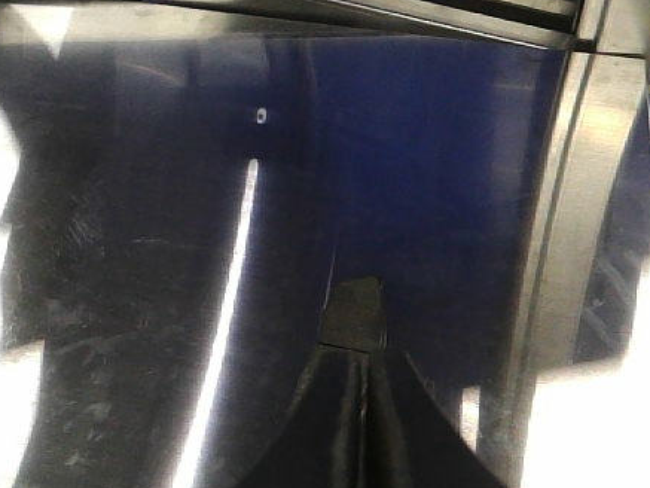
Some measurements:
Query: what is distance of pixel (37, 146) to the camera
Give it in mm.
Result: 501mm
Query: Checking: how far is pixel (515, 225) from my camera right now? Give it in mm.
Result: 448mm
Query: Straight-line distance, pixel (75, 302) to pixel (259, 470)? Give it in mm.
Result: 353mm
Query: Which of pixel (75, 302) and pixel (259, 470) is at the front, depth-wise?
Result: pixel (259, 470)
